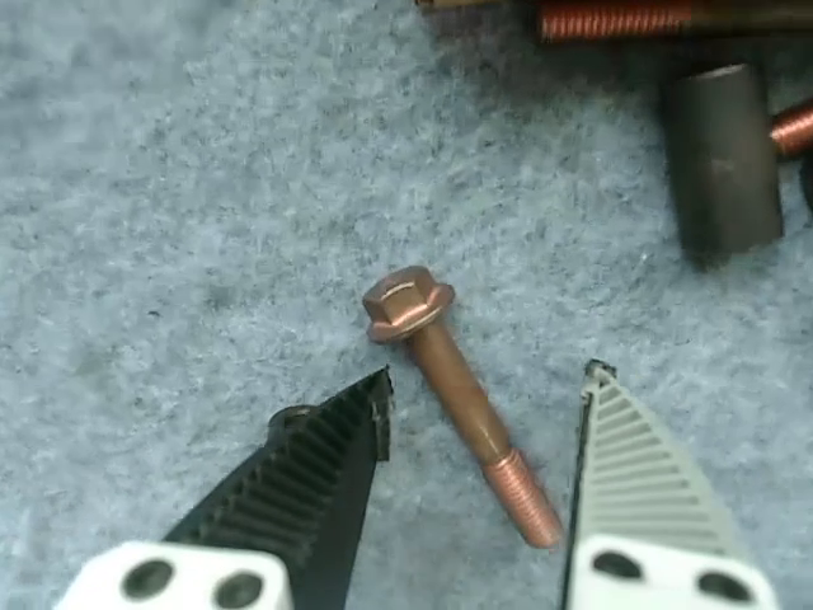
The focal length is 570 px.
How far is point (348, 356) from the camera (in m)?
0.132
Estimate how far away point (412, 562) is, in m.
0.144
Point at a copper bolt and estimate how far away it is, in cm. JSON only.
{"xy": [404, 305], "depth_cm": 11.7}
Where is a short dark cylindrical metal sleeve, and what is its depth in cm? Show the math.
Location: (720, 151)
Opposite edges: (706, 71), (738, 251)
Size in the image = sqrt((738 - 706)^2 + (251 - 71)^2) = 183 px
Actual size ≈ 3.3 cm
Distance = focal length * actual size / size in the image = 570 * 3.3 / 183 = 10.3 cm
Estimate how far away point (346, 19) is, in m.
0.116
